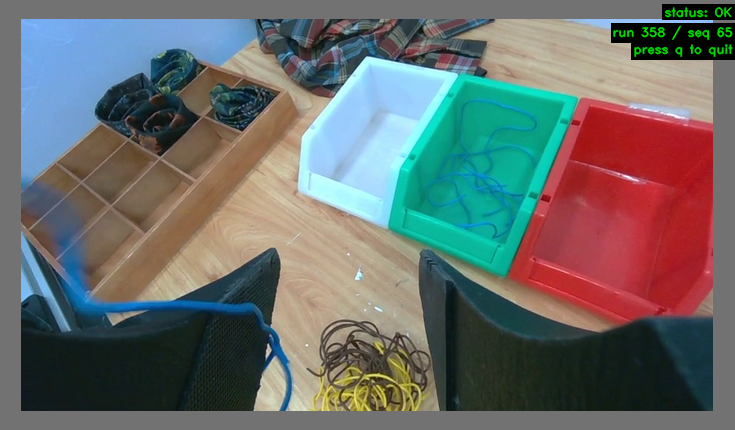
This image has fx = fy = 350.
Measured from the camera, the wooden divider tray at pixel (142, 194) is 45.9 centimetres away.
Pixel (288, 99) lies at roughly 48.9 centimetres from the camera.
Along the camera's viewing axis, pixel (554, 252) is 33.7 centimetres out.
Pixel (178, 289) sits 41.0 centimetres from the camera.
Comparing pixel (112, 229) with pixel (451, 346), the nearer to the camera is pixel (451, 346).
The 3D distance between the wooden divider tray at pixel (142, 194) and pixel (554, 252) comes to 49.5 centimetres.
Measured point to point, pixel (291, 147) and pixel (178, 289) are 23.0 centimetres apart.
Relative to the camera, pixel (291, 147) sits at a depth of 49.0 centimetres.
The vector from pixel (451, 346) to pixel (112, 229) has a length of 49.1 centimetres.
